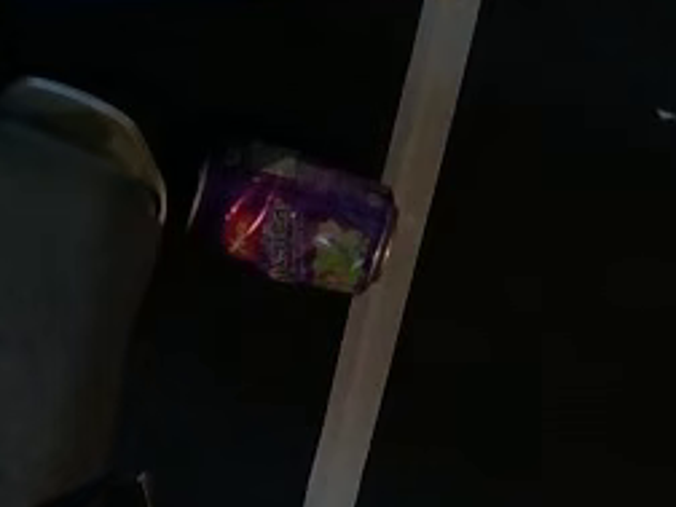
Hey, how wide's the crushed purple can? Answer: Just about 0.065 metres.
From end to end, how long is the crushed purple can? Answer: Probably 0.105 metres.
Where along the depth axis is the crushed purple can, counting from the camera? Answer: Around 0.553 metres.
